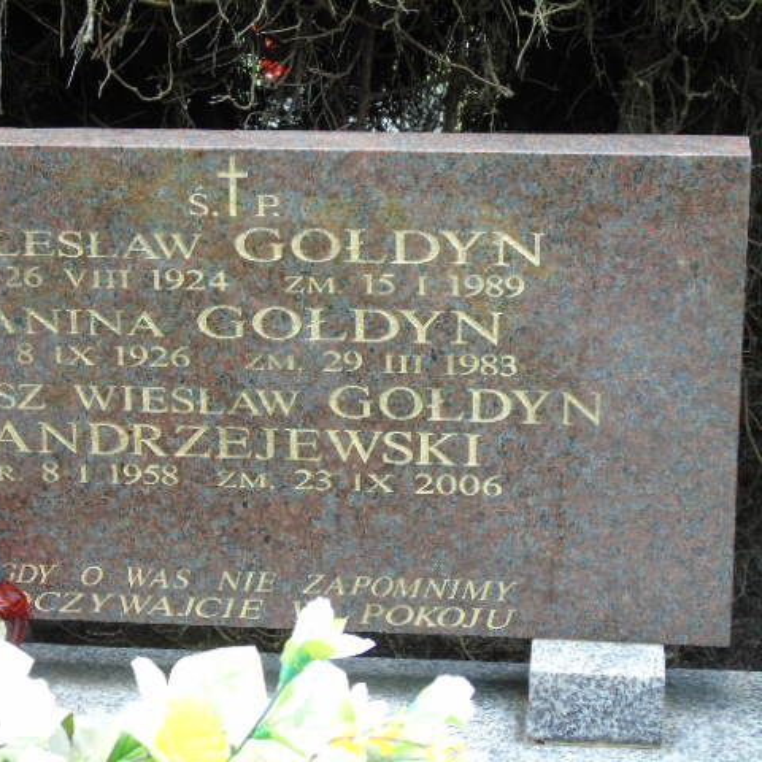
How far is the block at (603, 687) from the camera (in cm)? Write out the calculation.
Opposite edges: (527, 692), (665, 692)
Real size: about 12.1 cm
Size in the image = 665 - 527 = 138 px
Focal length: about 2410 px
Distance = focal length * real size / size in the image = 2410 * 12.1 / 138 = 211.3 cm
